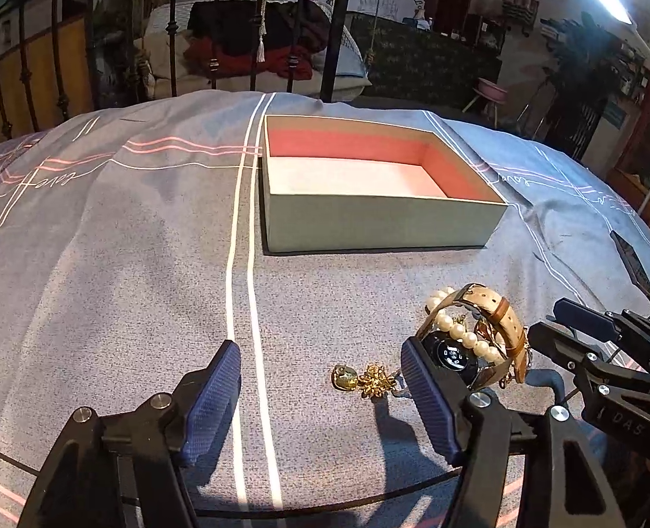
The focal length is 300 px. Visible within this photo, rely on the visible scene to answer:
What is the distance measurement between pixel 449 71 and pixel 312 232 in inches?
116.44

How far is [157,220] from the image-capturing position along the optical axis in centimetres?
19.9

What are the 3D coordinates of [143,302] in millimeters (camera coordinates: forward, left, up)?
(150, 108, -23)

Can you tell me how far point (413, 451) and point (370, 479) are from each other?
0.083 ft

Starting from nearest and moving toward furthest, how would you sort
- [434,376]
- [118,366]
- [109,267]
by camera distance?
1. [434,376]
2. [118,366]
3. [109,267]

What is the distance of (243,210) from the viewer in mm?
230

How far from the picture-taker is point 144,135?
0.281 metres

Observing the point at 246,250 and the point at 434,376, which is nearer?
the point at 434,376

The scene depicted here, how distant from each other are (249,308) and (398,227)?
0.393 ft

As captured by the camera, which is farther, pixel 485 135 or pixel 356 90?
pixel 356 90

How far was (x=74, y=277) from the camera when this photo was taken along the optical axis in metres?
0.151

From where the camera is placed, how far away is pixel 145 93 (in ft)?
3.089

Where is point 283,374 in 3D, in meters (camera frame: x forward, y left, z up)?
(0.137, 0.020, -0.055)

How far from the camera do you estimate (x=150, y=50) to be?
3.065 feet

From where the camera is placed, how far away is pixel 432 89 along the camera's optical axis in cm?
230.6

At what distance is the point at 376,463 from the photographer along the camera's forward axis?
104 mm

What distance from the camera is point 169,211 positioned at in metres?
0.210

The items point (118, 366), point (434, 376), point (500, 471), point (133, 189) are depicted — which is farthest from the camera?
point (133, 189)

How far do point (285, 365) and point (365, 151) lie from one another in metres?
0.260

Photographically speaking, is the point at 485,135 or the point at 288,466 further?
the point at 485,135

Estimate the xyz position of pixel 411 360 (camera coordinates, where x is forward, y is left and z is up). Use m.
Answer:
(0.100, -0.032, -0.035)

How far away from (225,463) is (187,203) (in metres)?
0.197

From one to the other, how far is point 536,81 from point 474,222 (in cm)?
321.2
